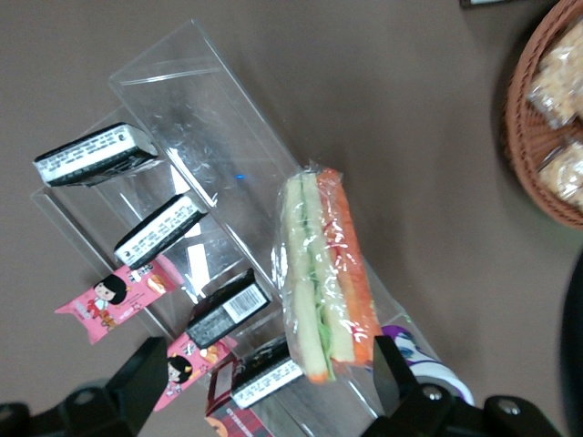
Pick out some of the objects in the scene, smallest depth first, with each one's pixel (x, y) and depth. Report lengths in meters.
1. wrapped sandwich: [331, 318]; 0.200 m
2. black and white package: [104, 154]; 0.265 m
3. black and white package: [168, 223]; 0.278 m
4. black and white package: [217, 315]; 0.294 m
5. black and white package: [270, 368]; 0.310 m
6. pink snack packet: [119, 296]; 0.358 m
7. pink snack packet: [187, 363]; 0.379 m
8. wrapped sandwich: [556, 90]; 0.401 m
9. brown wicker basket: [529, 138]; 0.432 m

